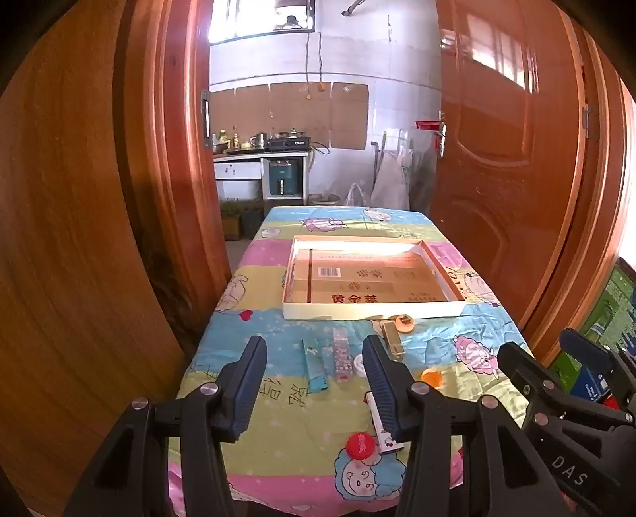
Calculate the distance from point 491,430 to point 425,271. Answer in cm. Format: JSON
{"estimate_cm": 45.8}
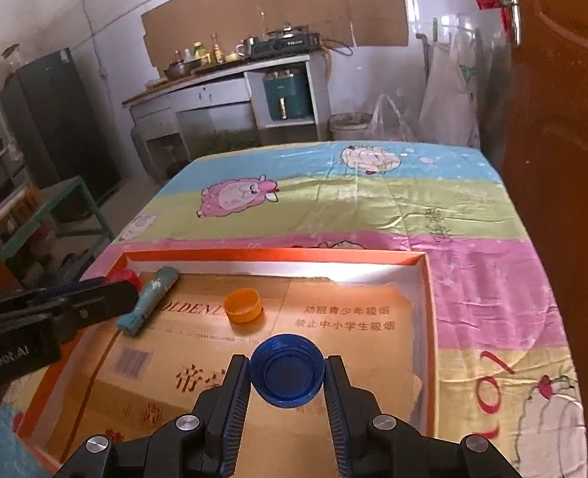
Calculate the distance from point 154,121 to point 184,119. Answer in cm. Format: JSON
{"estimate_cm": 20.6}
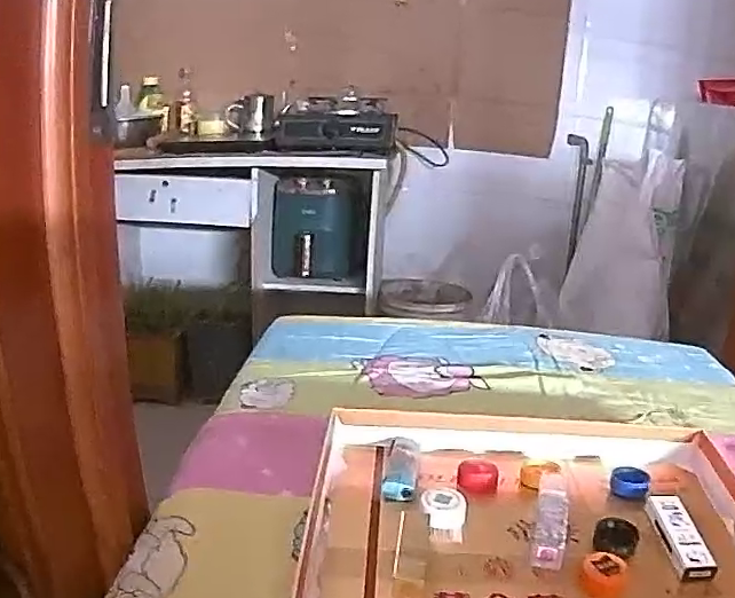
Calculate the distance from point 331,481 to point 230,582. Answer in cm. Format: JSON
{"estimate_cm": 12.3}
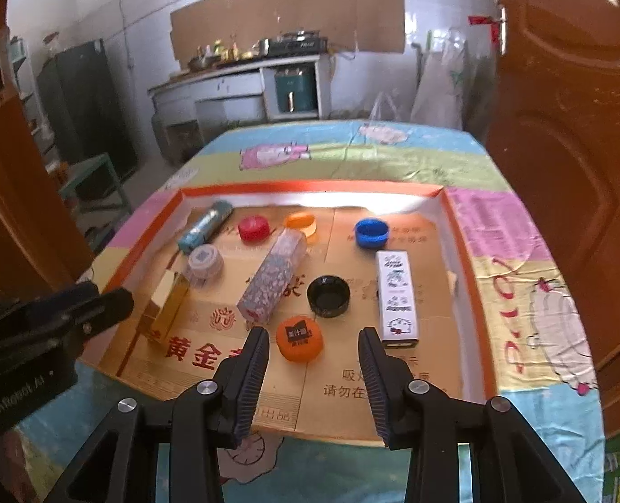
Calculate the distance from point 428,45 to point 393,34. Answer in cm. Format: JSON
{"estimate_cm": 25.1}
